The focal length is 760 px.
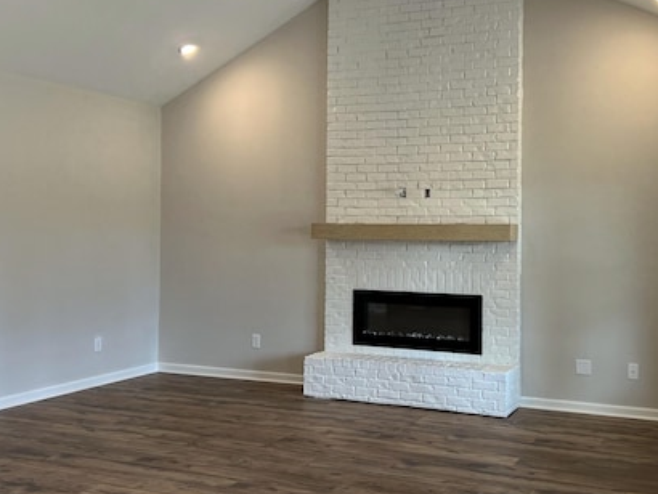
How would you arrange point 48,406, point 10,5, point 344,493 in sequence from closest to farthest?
1. point 344,493
2. point 10,5
3. point 48,406

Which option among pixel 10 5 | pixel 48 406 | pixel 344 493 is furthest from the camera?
pixel 48 406

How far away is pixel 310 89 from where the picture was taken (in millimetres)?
6831

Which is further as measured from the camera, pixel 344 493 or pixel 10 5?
pixel 10 5

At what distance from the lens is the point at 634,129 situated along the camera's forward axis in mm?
5545

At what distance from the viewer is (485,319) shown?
5.99 m

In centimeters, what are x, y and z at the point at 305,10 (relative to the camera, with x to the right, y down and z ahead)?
(-20, -211, 682)

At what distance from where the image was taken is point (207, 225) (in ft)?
24.1

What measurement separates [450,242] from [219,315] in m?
2.41

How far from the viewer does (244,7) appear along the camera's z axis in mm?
6333

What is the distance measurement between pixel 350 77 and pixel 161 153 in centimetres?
216

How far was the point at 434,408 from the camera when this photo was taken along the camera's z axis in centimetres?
590

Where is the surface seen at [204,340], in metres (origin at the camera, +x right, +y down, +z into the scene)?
(-1.18, 0.89, 7.38)

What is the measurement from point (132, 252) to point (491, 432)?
12.4ft

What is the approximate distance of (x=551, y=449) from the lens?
479cm

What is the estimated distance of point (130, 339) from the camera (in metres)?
7.30

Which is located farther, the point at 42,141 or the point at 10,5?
the point at 42,141

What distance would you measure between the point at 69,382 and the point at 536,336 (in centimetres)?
393

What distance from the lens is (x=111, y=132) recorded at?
22.9ft

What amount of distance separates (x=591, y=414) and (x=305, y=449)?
228 centimetres

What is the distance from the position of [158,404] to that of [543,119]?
378 cm

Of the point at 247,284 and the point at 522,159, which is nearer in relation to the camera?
the point at 522,159

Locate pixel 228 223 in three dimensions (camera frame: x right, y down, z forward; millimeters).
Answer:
(-930, -219, 7218)
